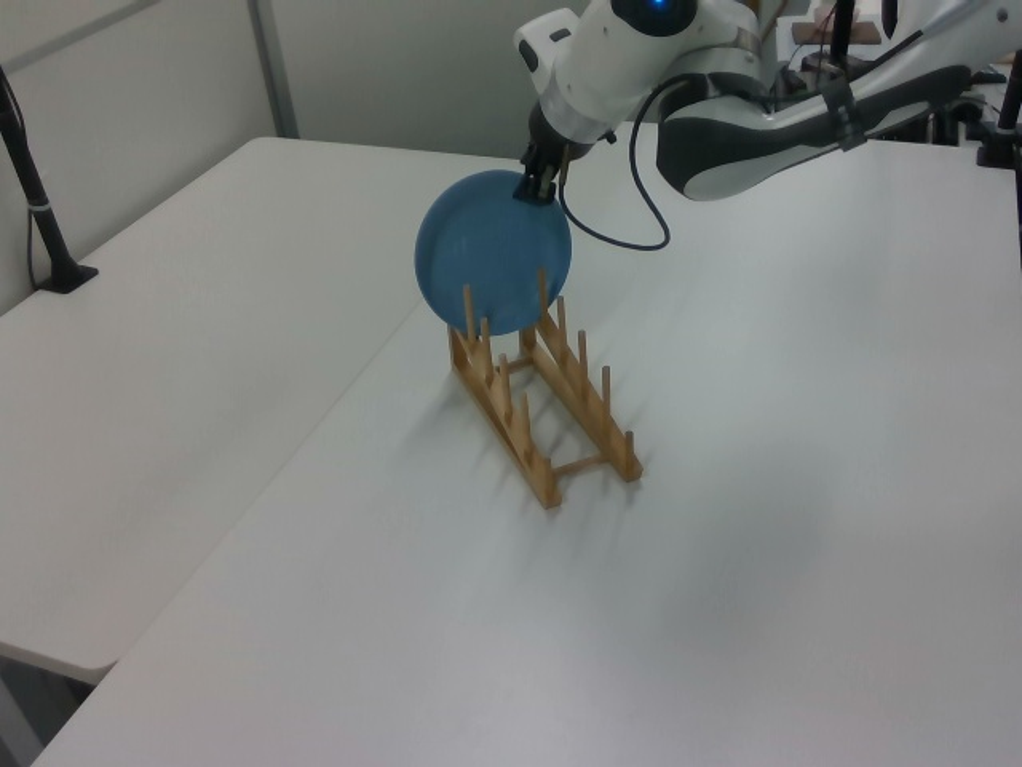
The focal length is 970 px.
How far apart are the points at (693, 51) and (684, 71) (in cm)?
1.8
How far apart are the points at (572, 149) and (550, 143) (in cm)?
2.4
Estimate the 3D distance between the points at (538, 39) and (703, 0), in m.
0.17
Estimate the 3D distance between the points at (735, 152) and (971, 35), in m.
0.20
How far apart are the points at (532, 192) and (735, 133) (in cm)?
26.0
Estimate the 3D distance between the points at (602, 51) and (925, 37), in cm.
25.6
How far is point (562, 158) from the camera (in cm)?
100.5
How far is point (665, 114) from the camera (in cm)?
87.2
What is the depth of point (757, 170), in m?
0.85
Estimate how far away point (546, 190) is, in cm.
102.8
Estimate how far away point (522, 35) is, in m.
0.94
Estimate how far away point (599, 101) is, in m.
0.89
